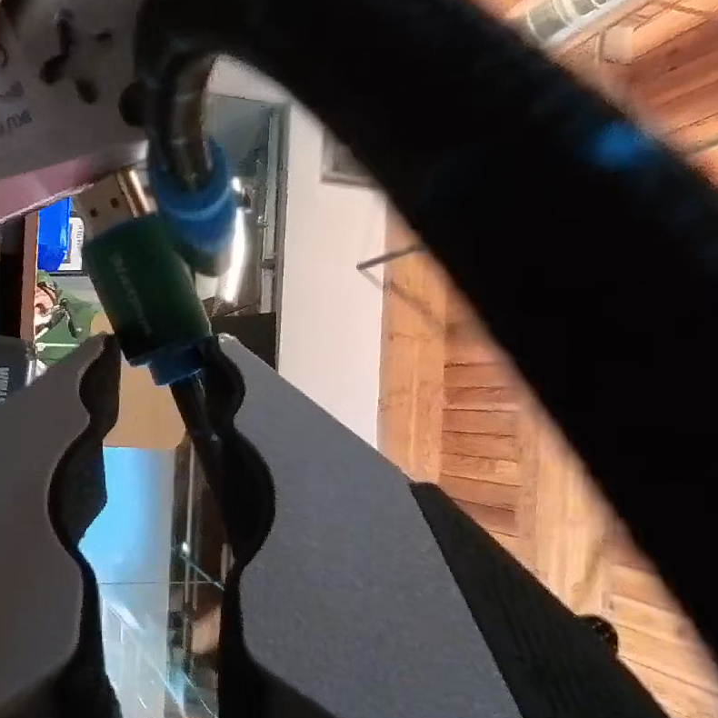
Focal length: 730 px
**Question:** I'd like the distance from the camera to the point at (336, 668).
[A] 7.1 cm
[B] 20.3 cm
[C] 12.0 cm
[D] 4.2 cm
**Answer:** [A]

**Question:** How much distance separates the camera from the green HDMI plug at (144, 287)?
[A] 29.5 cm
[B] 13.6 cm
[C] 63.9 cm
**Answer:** [B]

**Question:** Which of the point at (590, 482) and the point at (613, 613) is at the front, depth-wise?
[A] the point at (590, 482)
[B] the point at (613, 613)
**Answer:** [A]

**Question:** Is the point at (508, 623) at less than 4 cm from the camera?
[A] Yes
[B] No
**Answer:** [B]

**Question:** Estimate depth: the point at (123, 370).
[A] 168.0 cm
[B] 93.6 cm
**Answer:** [A]

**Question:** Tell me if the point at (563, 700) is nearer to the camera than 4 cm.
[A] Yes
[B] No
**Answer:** [B]

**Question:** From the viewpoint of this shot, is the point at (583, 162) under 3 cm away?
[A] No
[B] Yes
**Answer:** [A]

